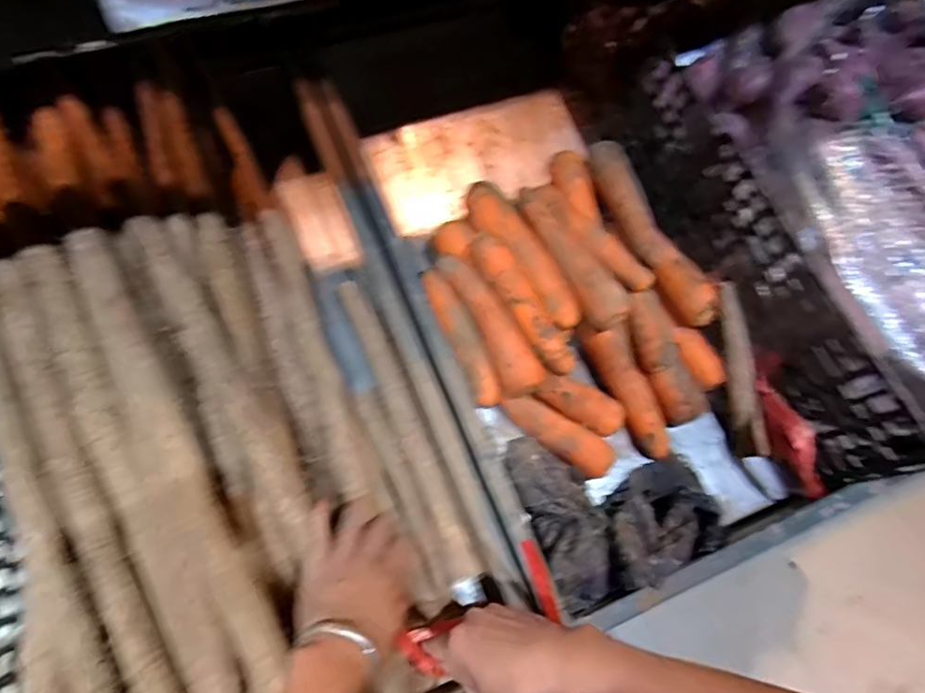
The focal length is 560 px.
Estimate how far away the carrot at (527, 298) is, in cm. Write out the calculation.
Edges: (476, 234), (569, 373)
Physical span ≈ 18.0 cm
Apparent span = sqrt((569 - 476)^2 + (373 - 234)^2) = 167 px
Depth = focal length * physical span / apparent span = 560 * 18.0 / 167 = 60.4 cm
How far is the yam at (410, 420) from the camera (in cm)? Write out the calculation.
Edges: (353, 283), (468, 580)
Physical span ≈ 33.4 cm
Apparent span = sqrt((468 - 353)^2 + (580 - 283)^2) = 318 px
Depth = focal length * physical span / apparent span = 560 * 33.4 / 318 = 58.8 cm
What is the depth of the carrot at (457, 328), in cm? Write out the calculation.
Edges: (430, 268), (495, 406)
Physical span ≈ 16.4 cm
Apparent span = sqrt((495 - 430)^2 + (406 - 268)^2) = 153 px
Depth = focal length * physical span / apparent span = 560 * 16.4 / 153 = 60.0 cm
